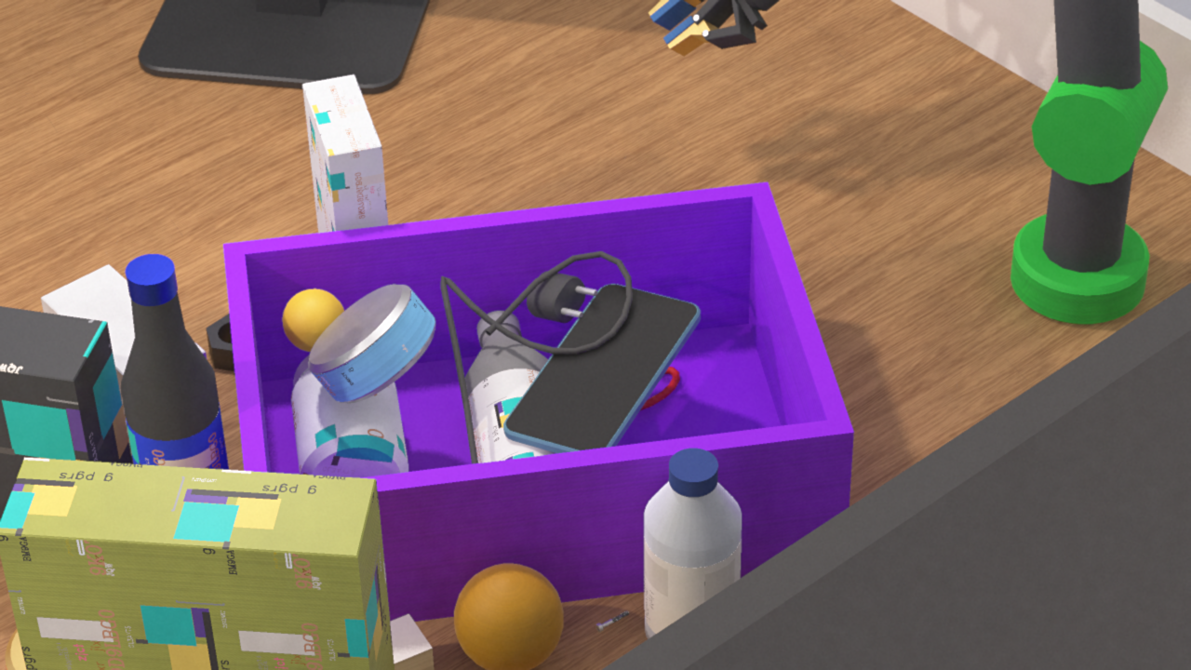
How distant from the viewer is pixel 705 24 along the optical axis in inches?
77.74

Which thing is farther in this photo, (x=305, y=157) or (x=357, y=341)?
(x=305, y=157)

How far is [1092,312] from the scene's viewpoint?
194.1 centimetres

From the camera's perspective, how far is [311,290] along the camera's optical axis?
71.82 inches

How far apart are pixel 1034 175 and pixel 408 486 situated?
0.655m

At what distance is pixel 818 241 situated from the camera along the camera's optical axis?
6.661 ft

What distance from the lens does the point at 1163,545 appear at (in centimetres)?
122.5

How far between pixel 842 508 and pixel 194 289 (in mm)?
544

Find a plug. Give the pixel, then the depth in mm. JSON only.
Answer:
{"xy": [558, 298], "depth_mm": 1843}

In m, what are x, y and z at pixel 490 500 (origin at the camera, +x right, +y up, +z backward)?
(-0.065, -0.103, -1.684)

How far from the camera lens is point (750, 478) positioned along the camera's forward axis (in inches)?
67.27

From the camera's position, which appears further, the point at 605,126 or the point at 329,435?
the point at 605,126

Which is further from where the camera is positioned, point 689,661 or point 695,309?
point 695,309

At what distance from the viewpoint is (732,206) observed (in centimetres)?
188.2

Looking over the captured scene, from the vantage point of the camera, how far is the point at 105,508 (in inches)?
56.63

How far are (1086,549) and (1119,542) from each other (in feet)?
0.087

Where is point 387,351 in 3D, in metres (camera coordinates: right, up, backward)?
(-0.134, -0.010, -1.740)

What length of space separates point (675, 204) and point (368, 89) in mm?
399
